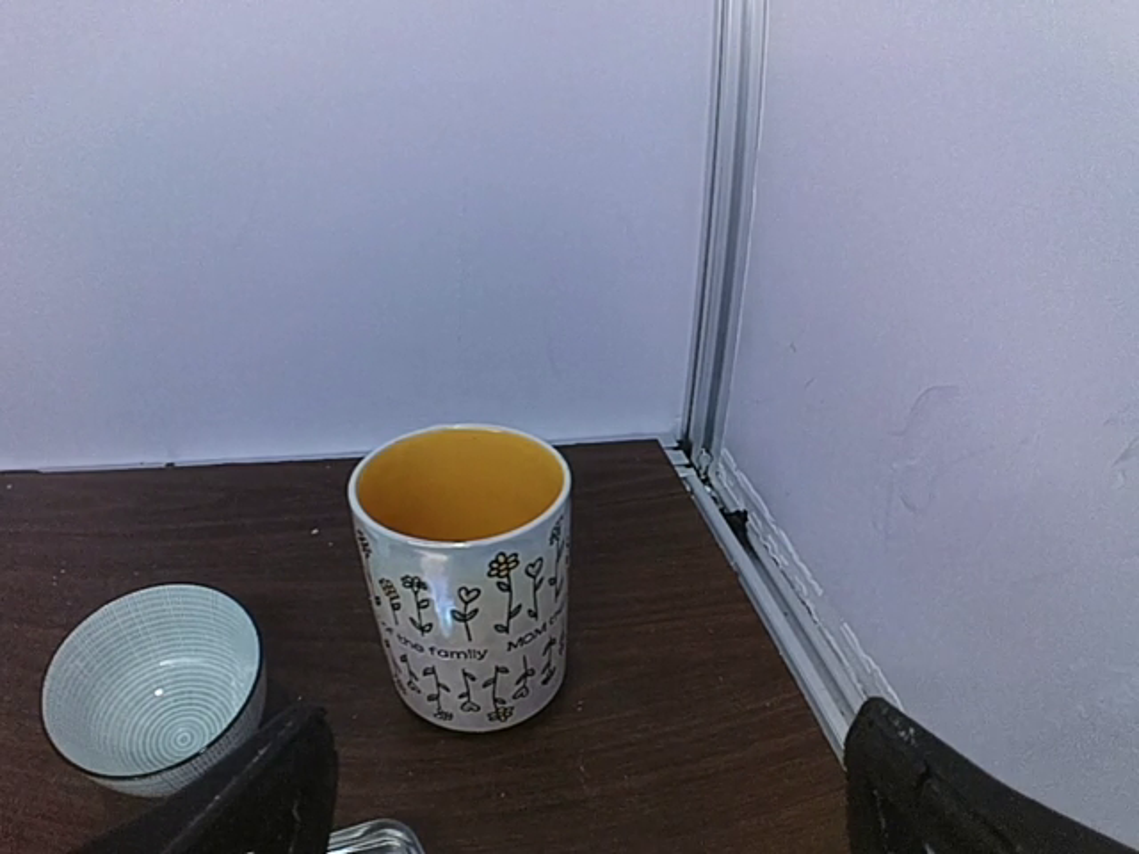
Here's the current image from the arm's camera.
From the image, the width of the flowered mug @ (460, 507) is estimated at 7.9 centimetres.
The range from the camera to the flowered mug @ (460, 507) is 27.5 centimetres.
